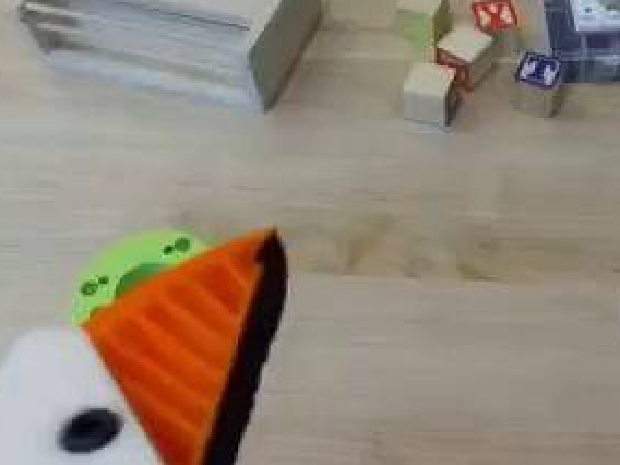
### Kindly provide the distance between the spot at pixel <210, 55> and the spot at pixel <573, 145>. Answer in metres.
roughly 0.262 m

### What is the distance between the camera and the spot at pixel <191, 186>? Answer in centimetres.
roughly 54.9 cm

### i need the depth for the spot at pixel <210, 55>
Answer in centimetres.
roughly 58.3 cm

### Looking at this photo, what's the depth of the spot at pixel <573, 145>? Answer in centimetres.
roughly 51.8 cm

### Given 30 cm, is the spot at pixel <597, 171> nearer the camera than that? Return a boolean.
false

